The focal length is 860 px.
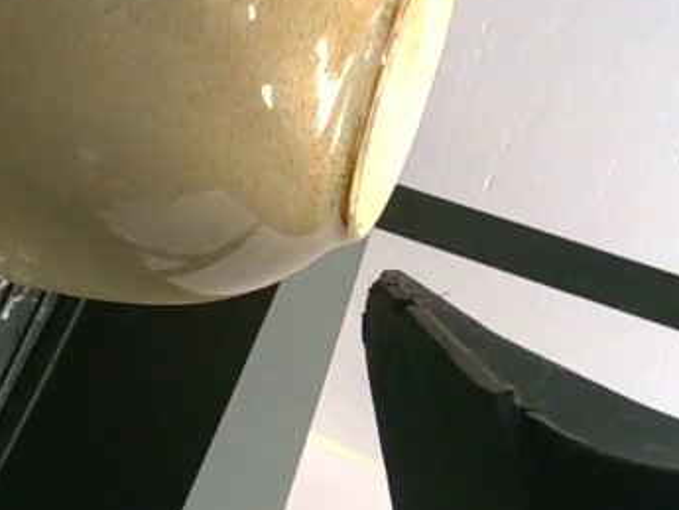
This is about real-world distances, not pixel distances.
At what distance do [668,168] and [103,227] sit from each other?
38.5cm

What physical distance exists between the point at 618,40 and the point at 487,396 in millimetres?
352

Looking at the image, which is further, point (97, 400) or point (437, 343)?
point (97, 400)

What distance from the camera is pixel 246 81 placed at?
4.48 inches

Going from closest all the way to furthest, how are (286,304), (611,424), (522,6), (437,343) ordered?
1. (611,424)
2. (437,343)
3. (286,304)
4. (522,6)

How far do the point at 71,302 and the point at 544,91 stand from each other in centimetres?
30.4

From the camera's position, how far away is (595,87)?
1.414 feet

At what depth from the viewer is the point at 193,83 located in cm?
11.2

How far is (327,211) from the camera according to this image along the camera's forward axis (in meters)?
0.133

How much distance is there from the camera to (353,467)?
0.770m

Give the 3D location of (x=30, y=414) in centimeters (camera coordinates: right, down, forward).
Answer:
(-7.4, 3.8, 19.9)

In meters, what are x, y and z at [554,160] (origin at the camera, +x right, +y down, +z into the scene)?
(0.112, -0.051, 0.476)

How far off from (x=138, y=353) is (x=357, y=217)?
85mm

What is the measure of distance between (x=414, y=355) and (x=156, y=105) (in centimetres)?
4.9

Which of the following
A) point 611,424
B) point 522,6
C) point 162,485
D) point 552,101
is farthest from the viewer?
point 552,101

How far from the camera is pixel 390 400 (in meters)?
0.134

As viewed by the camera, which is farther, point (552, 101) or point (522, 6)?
point (552, 101)

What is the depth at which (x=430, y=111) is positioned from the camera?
479 mm

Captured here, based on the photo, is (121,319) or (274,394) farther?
(274,394)

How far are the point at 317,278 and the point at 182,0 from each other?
309 mm

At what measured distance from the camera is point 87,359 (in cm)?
20.3

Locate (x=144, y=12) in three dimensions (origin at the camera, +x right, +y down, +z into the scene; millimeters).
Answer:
(-26, -32, 108)

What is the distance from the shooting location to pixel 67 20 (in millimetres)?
107
